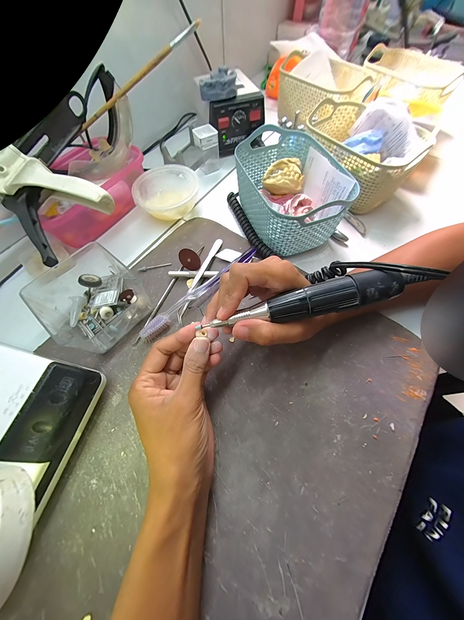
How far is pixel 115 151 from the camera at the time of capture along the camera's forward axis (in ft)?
1.023

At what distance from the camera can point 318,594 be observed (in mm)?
166

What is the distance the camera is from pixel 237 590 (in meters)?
0.167

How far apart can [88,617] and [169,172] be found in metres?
0.496

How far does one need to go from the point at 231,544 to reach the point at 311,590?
0.068 metres

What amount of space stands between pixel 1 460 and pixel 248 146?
1.401ft

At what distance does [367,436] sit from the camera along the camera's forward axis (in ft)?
0.695

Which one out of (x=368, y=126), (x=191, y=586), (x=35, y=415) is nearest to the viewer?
(x=191, y=586)

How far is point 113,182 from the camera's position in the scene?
326mm

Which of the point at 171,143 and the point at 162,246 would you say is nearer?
the point at 162,246

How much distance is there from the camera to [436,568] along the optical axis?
0.172m

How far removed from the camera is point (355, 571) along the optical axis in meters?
0.170

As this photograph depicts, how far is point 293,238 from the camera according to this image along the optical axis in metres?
0.270

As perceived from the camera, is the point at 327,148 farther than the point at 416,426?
Yes

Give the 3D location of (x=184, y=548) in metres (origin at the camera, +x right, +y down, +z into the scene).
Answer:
(-0.033, 0.165, 0.146)

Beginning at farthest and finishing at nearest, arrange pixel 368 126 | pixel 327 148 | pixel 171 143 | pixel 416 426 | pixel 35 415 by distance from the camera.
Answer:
pixel 171 143 → pixel 368 126 → pixel 327 148 → pixel 416 426 → pixel 35 415

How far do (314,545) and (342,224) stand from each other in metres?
0.394

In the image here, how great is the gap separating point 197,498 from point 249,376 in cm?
11.5

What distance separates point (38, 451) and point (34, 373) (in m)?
0.061

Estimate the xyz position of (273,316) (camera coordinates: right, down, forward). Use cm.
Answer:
(3.4, 0.5, 17.5)

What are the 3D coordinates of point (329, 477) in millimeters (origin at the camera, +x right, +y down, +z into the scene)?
(92, 158, 198)

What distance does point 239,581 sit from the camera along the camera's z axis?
17.0 cm

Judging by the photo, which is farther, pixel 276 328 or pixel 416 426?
pixel 416 426
